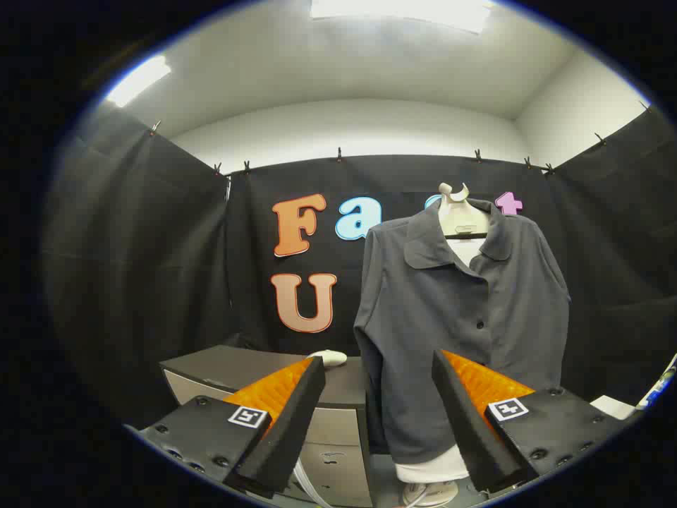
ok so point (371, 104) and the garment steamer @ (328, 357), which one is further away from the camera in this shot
point (371, 104)
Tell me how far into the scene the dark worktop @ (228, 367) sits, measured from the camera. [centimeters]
50 centimeters
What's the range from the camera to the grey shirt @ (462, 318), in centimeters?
35 centimeters
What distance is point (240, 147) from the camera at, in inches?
62 inches
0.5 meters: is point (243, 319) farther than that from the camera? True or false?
true
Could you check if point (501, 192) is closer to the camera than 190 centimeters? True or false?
true
